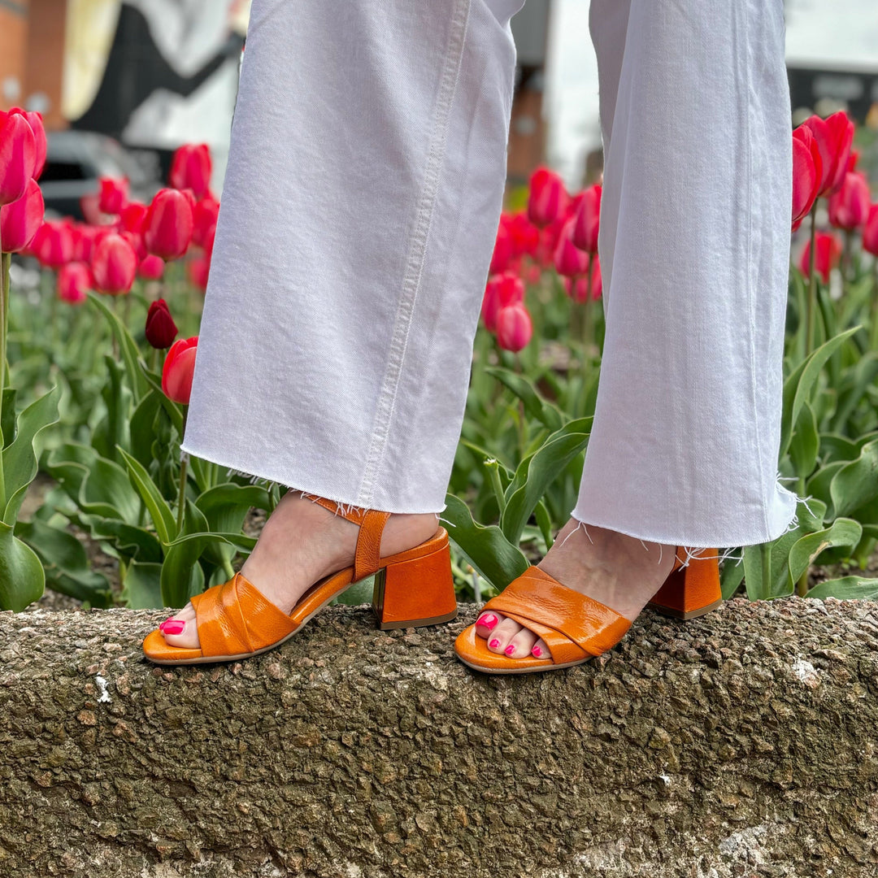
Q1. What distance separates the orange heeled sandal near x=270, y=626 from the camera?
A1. Roughly 106.5cm.

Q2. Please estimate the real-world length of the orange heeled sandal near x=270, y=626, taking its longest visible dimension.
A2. Around 23.4cm, longest side.

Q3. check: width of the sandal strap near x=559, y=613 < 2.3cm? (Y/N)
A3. N.

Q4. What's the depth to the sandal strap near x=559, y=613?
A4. It's roughly 106.7cm from the lens.

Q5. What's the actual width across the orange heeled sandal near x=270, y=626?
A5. Looks like 7.8cm.

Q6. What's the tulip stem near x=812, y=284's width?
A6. I'd put it at 0.7cm.

